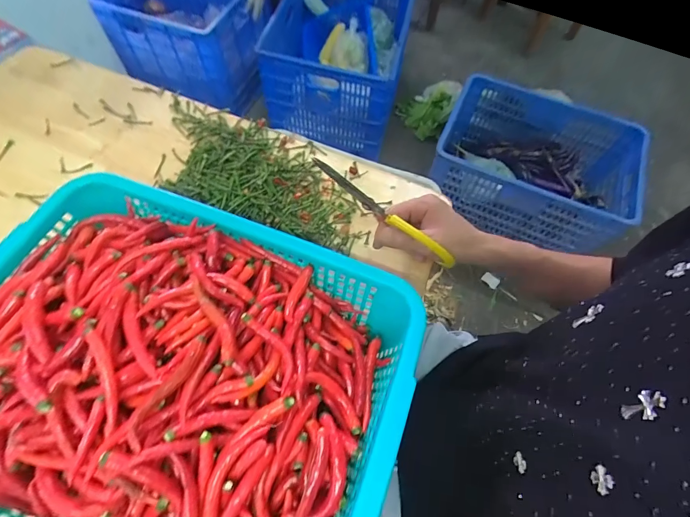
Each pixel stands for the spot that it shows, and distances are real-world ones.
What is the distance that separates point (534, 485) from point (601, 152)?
4.243 feet

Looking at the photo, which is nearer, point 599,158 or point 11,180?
point 11,180

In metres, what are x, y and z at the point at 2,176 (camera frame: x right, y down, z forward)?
(-0.474, -0.113, 0.507)

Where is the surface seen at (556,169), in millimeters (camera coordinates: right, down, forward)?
(756, -317, 1307)

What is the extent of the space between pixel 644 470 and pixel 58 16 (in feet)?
5.755

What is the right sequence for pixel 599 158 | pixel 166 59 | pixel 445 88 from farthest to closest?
pixel 445 88
pixel 166 59
pixel 599 158

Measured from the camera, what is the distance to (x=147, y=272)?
0.326 m

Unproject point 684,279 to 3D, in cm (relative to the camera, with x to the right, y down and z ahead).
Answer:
(22.2, 1.4, 23.9)

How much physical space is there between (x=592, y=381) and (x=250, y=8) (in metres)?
1.645

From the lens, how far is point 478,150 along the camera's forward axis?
1.388 m

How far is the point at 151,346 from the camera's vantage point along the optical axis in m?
0.296

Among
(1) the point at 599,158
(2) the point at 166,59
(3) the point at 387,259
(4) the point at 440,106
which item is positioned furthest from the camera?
(4) the point at 440,106

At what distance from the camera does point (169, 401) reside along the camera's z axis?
0.278 metres

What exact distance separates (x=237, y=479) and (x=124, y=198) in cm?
29.3

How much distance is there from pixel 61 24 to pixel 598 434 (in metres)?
1.735

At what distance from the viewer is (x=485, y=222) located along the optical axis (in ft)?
4.084

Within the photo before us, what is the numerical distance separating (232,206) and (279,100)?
1.059 metres

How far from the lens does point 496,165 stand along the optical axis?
1.258m

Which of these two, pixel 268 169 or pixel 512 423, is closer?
pixel 512 423

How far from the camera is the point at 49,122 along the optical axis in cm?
55.6

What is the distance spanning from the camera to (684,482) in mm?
177

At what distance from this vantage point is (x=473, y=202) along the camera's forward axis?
1193 millimetres

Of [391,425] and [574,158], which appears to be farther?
[574,158]
